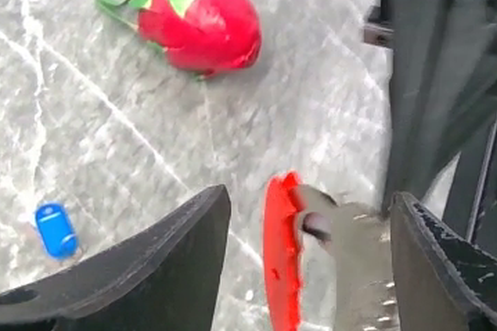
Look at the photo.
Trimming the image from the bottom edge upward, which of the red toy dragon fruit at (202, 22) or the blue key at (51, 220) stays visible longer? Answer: the red toy dragon fruit
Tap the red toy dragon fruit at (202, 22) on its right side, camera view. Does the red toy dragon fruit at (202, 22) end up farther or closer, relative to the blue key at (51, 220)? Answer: closer
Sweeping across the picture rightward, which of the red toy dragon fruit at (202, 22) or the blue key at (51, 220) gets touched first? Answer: the blue key
